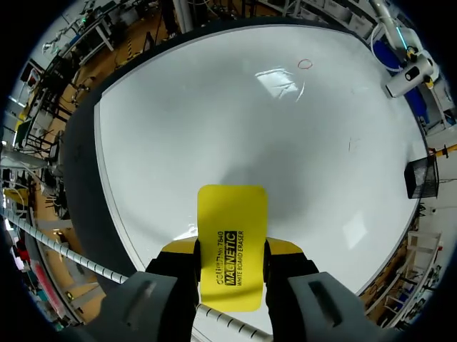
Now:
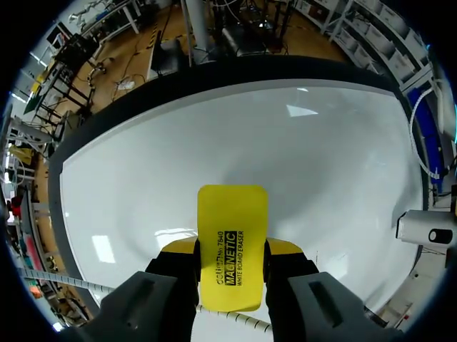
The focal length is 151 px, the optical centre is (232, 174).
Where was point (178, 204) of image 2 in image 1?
[265, 59]
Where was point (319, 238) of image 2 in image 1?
[345, 81]
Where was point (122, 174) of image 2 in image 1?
[208, 55]
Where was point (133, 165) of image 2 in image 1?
[218, 50]
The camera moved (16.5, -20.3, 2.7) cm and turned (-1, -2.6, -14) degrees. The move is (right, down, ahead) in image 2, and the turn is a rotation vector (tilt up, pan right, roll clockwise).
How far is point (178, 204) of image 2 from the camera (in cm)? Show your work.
Same point in image 1: (265, 59)
Lens distortion: too large to triangulate
Depth by eye ≈ 15.5 cm
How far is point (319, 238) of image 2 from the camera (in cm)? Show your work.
Same point in image 1: (345, 81)
Lens distortion: too large to triangulate
Depth by eye ≈ 14.7 cm
